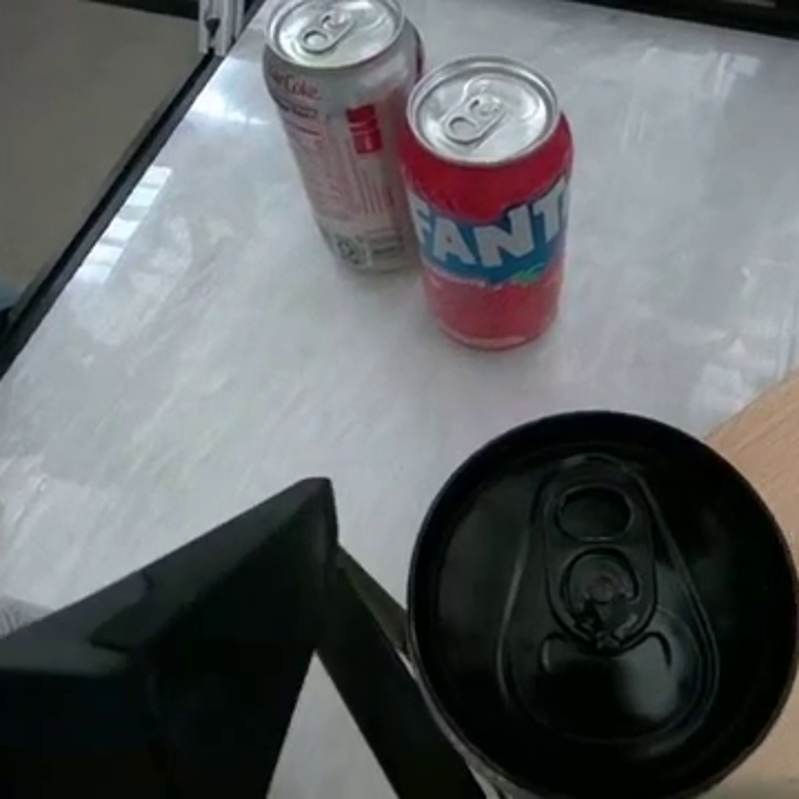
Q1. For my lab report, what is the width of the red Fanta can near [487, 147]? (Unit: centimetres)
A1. 5.9 cm.

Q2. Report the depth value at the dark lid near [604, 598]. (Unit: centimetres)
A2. 10.2 cm.

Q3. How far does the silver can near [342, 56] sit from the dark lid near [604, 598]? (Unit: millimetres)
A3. 238 mm.

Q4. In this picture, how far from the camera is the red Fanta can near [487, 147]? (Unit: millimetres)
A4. 244 mm.

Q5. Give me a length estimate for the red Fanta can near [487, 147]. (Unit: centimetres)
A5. 12.2 cm.

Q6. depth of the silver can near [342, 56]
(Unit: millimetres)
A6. 266 mm.

